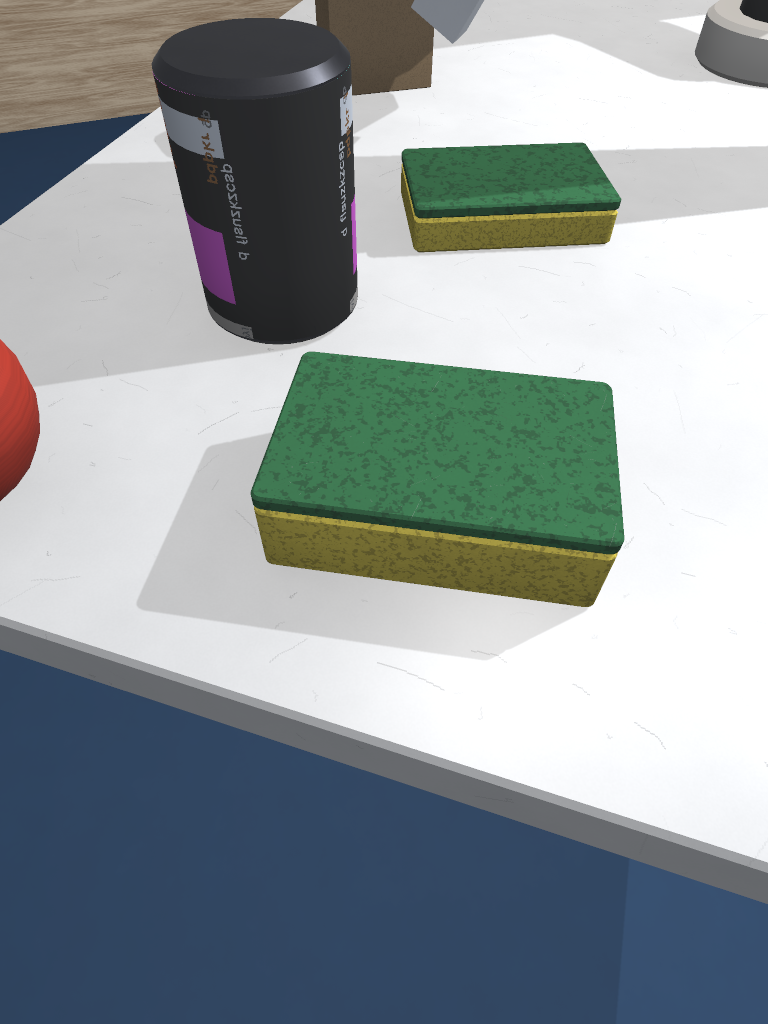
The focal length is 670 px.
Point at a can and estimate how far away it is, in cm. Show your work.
Location: (265, 172)
Edges: (179, 185), (353, 176)
Apparent span = sqrt((353 - 179)^2 + (185 - 176)^2) = 174 px
True span: about 7.0 cm
Distance = focal length * true span / apparent span = 670 * 7.0 / 174 = 27.0 cm
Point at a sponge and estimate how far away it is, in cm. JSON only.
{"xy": [506, 197], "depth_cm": 35.0}
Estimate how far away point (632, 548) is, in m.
0.239
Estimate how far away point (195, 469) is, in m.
0.262
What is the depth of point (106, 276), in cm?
34.7
